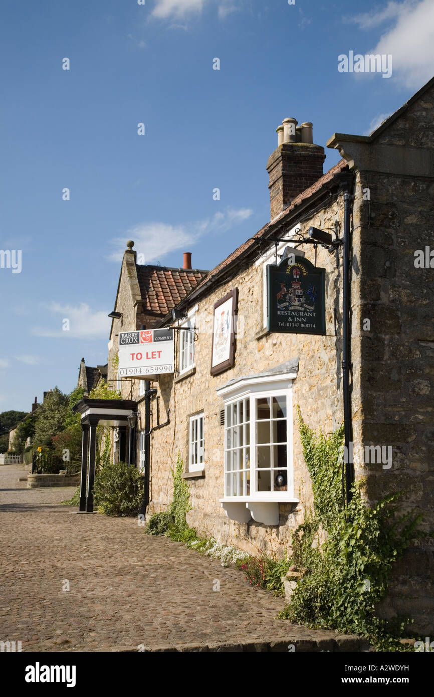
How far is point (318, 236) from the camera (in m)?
7.625
